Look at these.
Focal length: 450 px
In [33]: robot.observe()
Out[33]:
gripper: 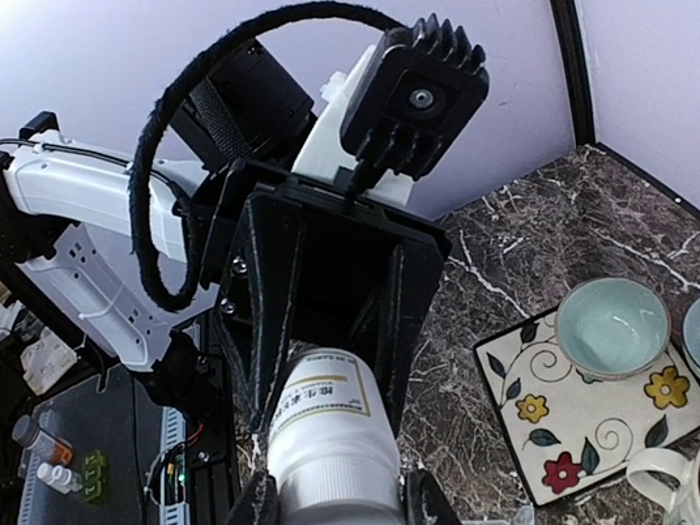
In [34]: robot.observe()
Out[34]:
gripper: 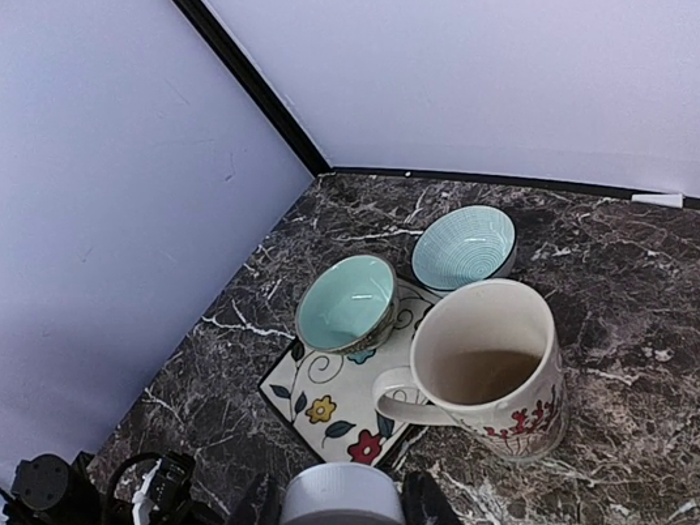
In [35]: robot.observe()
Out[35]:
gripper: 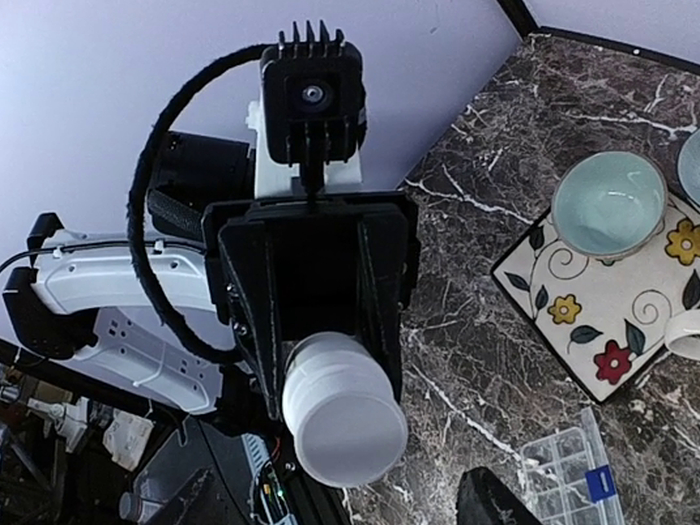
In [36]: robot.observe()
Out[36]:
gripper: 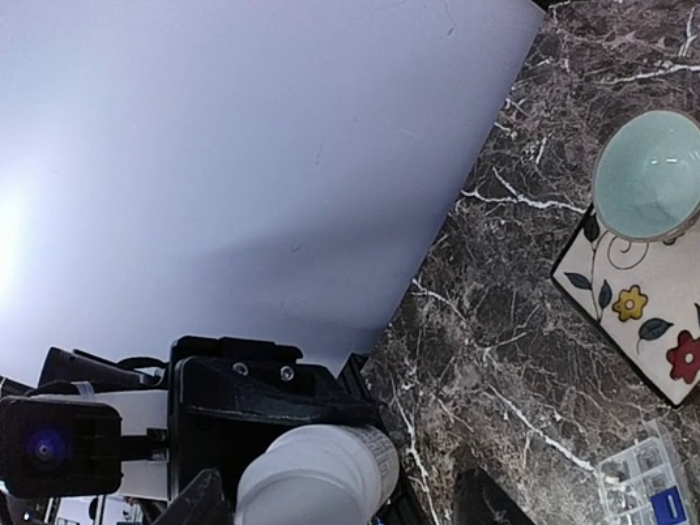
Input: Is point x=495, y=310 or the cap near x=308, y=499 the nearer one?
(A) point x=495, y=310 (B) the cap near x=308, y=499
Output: (B)
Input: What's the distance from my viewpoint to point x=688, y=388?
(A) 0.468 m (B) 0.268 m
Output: (B)
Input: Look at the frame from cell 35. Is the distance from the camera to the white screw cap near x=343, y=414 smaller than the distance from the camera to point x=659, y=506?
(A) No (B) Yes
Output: (B)
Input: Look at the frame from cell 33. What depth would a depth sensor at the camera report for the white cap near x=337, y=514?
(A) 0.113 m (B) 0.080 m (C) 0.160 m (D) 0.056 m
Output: (B)
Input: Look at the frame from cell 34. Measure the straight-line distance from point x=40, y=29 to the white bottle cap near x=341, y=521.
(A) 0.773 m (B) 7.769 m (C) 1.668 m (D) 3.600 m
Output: (A)
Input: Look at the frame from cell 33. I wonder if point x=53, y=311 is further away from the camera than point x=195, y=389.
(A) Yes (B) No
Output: (A)
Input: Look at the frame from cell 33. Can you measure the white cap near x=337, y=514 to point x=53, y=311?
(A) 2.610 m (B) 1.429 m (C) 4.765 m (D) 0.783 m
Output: (D)
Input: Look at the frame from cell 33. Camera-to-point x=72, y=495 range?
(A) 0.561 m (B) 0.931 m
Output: (A)
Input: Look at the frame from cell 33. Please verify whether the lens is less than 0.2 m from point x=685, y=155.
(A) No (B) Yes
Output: (A)
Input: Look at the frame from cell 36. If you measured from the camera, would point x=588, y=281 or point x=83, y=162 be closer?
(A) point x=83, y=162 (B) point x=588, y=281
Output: (B)
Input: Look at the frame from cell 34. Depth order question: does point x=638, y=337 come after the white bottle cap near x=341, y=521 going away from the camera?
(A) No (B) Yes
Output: (B)
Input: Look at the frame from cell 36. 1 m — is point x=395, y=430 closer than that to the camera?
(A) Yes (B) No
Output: (A)
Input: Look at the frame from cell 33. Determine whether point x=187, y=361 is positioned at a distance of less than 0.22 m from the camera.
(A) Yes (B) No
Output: (B)
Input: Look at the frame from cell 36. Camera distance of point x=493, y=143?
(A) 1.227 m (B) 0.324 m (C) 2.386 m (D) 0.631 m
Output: (D)
